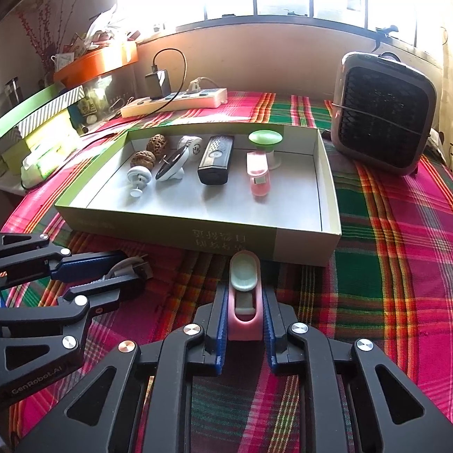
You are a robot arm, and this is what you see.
If a robot cleared objects in order of distance from the camera, farthest first, would the pink clip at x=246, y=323 be cleared before the black remote?
No
If objects in the photo were listed from top to bottom, which of the pink clip or the black remote would come later?
The pink clip
Would `dist(the pink clip) < dist(the black remote)` evaluate to true, with dist measured from the camera?
Yes
